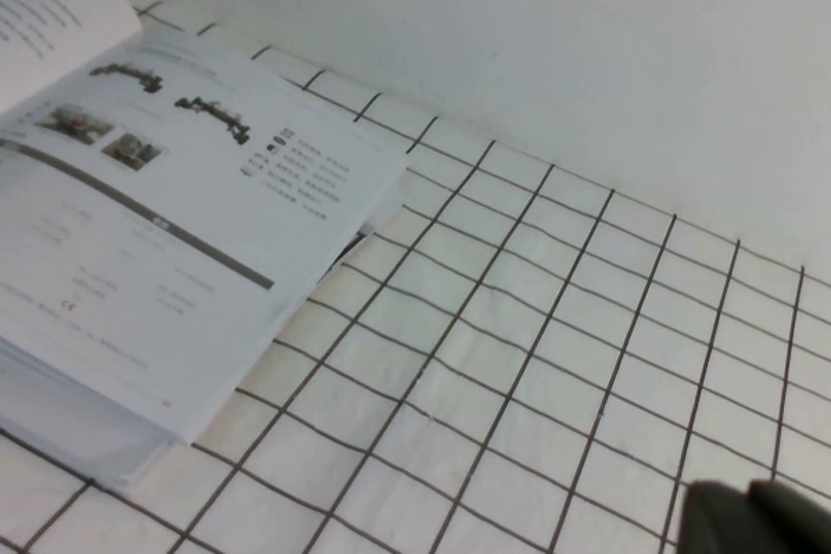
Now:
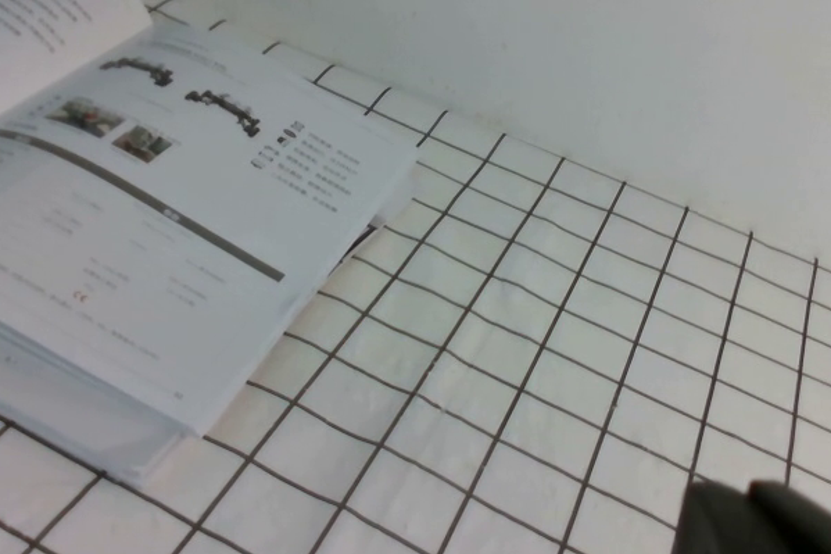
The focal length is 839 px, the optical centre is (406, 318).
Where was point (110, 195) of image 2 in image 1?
[99, 202]
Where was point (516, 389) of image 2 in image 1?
[504, 397]
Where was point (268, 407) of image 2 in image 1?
[257, 414]
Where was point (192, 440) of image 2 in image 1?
[180, 448]
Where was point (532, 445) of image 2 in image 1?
[519, 452]
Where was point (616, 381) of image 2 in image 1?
[603, 388]
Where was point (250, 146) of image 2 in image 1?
[240, 153]
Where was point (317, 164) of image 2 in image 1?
[306, 171]
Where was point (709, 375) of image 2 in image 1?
[695, 383]
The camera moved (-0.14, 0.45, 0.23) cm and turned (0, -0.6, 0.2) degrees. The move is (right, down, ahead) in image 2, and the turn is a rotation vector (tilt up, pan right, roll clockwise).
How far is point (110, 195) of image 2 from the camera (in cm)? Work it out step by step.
Match in image 1: (99, 202)
Lens distortion: small
Without the rotation = (99, 202) rotated by (0, 0.6, -0.2) degrees = (109, 203)
Shift in y = 203 - 195 = 8 px, too small to triangulate
Depth: about 44.2 cm
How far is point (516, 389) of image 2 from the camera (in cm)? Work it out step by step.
Match in image 1: (504, 397)
Lens distortion: small
Without the rotation = (504, 397) rotated by (0, 0.6, -0.2) degrees = (513, 397)
Shift in y = 397 - 389 = 8 px, too small to triangulate
Depth: about 44.6 cm
